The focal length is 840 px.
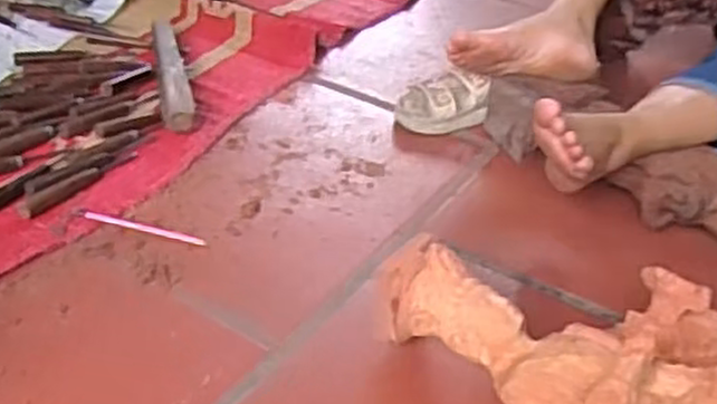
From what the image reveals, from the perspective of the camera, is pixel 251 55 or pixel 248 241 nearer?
pixel 248 241

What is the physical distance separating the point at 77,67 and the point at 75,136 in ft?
0.715

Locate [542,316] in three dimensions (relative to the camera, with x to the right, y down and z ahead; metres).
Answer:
(0.206, 0.131, 0.980)

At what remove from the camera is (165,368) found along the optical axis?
2.759ft

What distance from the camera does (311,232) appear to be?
3.397ft

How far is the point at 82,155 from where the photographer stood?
111.9 centimetres

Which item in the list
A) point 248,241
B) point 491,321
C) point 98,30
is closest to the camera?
point 491,321

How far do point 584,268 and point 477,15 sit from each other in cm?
81.4

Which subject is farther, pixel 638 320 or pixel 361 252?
pixel 361 252

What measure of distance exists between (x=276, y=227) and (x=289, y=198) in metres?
0.067

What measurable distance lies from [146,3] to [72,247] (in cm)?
76.0

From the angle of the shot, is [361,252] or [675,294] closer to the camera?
[675,294]

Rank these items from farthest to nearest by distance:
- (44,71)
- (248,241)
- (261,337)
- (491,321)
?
(44,71) > (248,241) > (261,337) > (491,321)

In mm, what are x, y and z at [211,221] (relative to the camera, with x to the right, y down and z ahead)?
(-181, 24, 1025)

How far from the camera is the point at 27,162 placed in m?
1.092

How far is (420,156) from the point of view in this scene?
120.3 cm

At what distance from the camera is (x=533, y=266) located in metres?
1.052

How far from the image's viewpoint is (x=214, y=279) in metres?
0.946

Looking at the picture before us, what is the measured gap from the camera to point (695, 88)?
1115 millimetres

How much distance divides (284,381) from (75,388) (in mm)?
205

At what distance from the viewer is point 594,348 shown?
0.747 meters

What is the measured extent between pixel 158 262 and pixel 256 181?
0.694ft

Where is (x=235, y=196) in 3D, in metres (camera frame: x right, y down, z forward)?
(-0.159, -0.006, 1.076)
